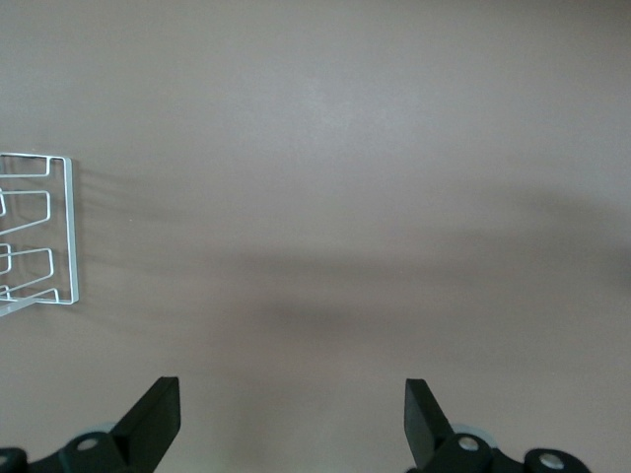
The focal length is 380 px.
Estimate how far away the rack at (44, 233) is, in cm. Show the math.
Real size ≈ 23.1 cm
Edges: (39, 155), (39, 303)
Apparent size = 303 - 155 = 148 px
Distance from the camera = focal length × real size / apparent size = 380 × 23.1 / 148 = 59.3 cm
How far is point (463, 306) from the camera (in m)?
0.583
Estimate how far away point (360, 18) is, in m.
0.514
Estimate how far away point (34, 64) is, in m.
0.543
